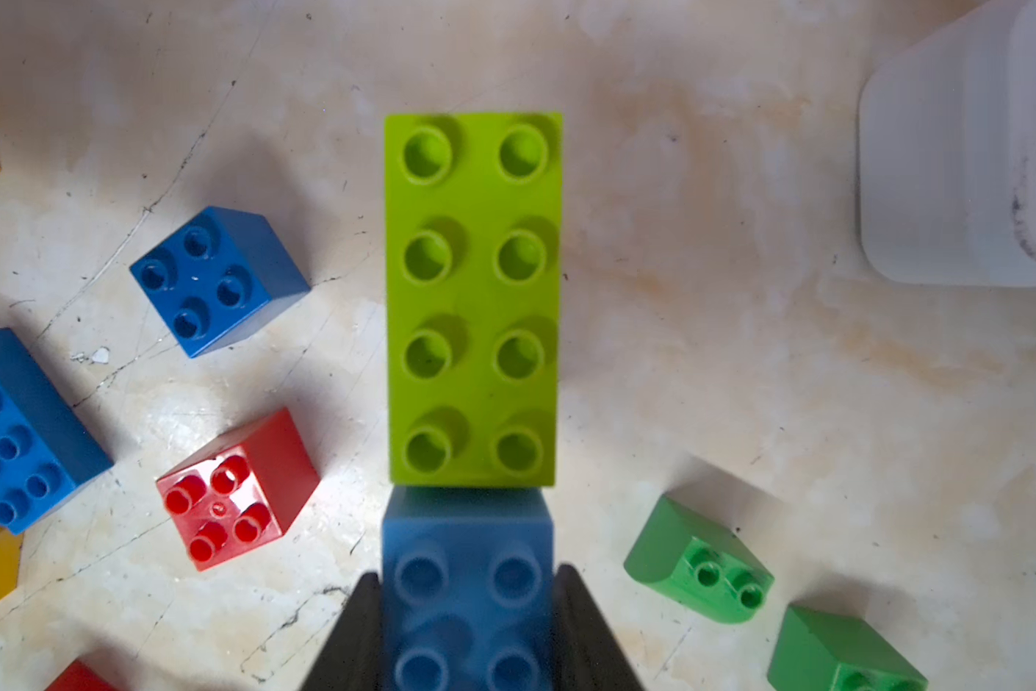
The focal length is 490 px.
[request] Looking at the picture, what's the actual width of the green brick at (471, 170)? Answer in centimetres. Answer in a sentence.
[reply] The real-world width of the green brick at (471, 170) is close to 3.0 cm.
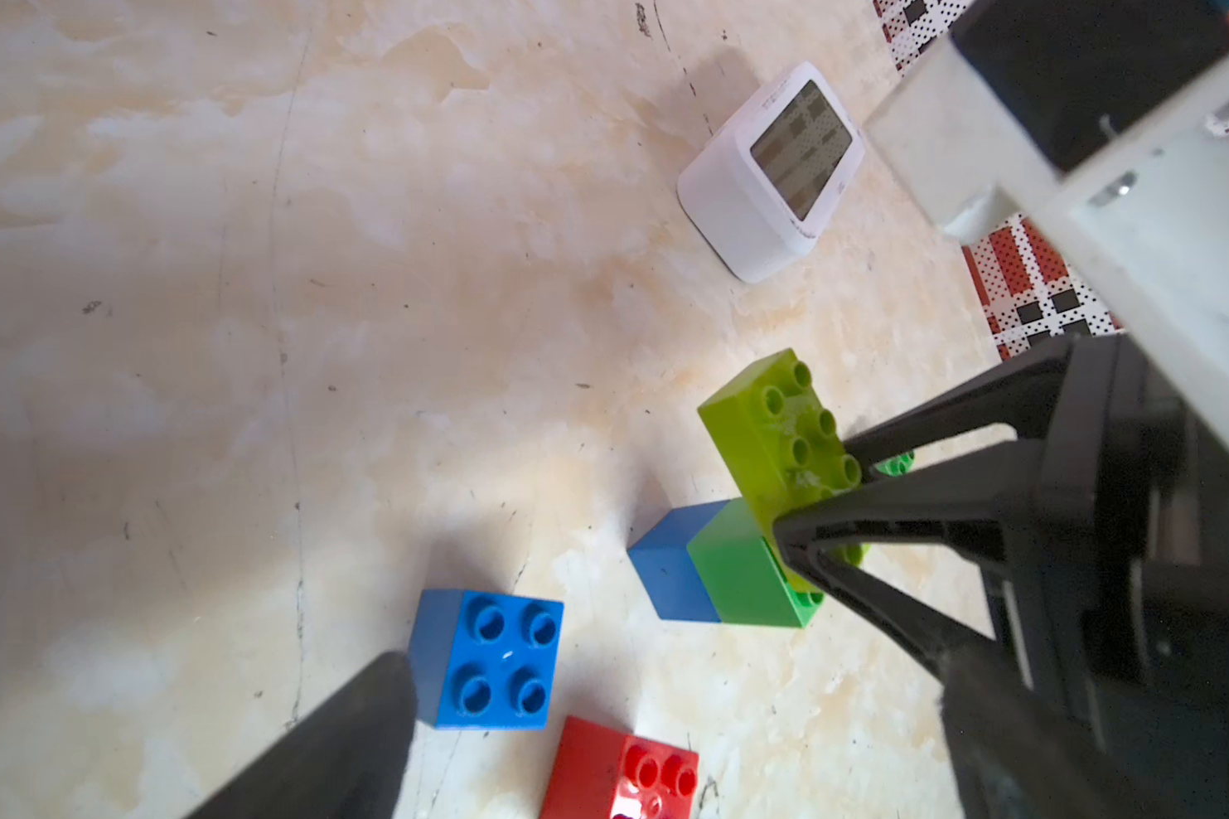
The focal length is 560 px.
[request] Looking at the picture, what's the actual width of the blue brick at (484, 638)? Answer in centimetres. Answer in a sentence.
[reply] The real-world width of the blue brick at (484, 638) is close to 4.3 cm.
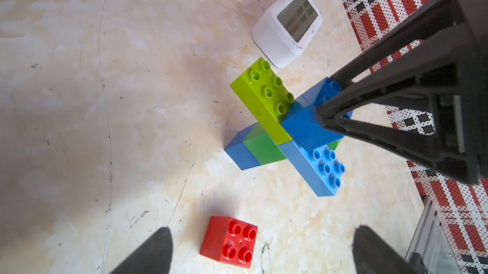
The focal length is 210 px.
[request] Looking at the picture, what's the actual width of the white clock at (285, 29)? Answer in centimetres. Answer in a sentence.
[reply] The real-world width of the white clock at (285, 29) is close to 7.3 cm.
